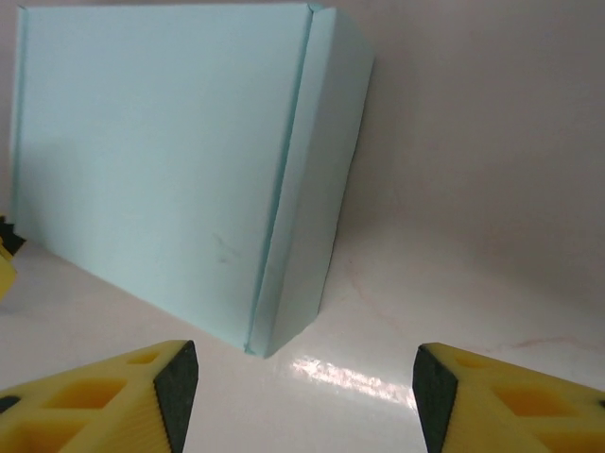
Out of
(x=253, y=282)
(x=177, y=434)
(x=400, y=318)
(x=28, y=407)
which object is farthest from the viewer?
(x=400, y=318)

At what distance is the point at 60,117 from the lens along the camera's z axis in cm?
15.1

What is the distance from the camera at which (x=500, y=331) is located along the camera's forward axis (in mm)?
118

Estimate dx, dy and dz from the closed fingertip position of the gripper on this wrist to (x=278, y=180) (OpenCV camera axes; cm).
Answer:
(-0.8, -4.7, 1.1)

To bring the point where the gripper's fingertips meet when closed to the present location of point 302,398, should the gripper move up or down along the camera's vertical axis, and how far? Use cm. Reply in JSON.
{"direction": "down", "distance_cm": 3.9}

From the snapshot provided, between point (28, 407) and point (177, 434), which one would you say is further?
point (177, 434)

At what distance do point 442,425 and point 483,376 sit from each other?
0.01m

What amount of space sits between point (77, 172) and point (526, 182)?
16.3 cm

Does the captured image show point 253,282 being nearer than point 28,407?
No

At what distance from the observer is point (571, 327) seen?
4.29 inches

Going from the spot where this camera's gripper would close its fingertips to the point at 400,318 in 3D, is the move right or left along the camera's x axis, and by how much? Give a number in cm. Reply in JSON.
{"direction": "right", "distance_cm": 3.4}

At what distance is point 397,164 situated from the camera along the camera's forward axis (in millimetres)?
129

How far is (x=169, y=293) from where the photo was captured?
0.13 metres

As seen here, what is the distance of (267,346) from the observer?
0.369ft

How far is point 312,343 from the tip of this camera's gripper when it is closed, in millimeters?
58

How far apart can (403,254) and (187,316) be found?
7.7 centimetres

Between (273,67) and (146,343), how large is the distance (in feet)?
0.53

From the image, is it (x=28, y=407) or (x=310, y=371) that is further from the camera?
(x=310, y=371)

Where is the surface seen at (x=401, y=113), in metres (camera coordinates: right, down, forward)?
(0.035, -0.039, 0.127)

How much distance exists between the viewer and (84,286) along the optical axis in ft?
0.73

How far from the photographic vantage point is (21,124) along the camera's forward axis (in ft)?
0.54

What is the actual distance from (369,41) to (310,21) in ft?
0.10

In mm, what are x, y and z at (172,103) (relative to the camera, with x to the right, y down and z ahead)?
(-42, -40, 121)

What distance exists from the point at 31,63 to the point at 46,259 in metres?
0.13

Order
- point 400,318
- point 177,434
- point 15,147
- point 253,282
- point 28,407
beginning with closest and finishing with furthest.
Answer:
point 28,407 → point 177,434 → point 253,282 → point 400,318 → point 15,147

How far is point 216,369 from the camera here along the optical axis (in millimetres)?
176

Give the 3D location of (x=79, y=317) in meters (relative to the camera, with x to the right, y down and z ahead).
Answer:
(-0.136, 0.056, 0.226)
